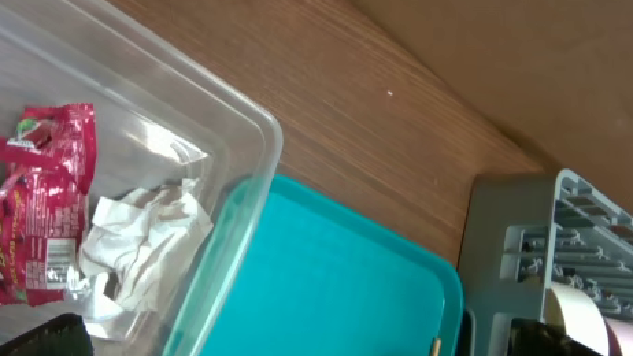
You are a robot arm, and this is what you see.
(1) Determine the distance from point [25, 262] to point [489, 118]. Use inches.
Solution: About 20.9 inches apart.
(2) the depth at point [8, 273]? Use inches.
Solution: Close to 9.9 inches.
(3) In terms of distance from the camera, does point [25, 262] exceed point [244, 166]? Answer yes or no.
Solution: No.
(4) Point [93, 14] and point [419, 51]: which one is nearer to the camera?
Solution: Point [93, 14] is closer to the camera.
